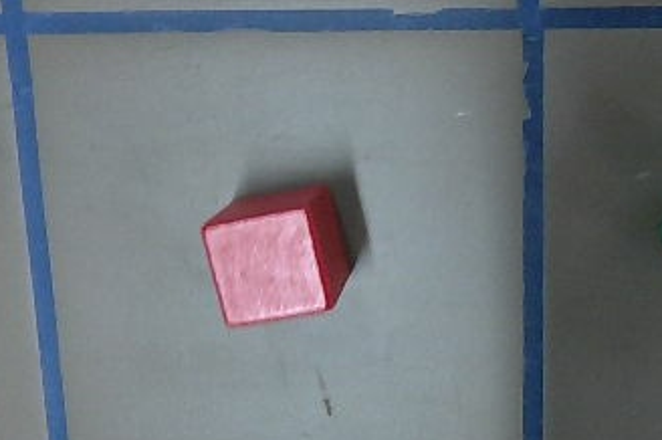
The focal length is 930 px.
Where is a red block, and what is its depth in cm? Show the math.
Location: (277, 247)
Opposite edges: (213, 268), (343, 242)
Apparent span = √((343 - 213)² + (268 - 242)²) = 133 px
Real span ≈ 6.2 cm
Depth = focal length × real span / apparent span = 930 × 6.2 / 133 = 43.4 cm
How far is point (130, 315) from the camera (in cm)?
46.2
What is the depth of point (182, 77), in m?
0.43
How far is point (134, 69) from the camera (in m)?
0.43
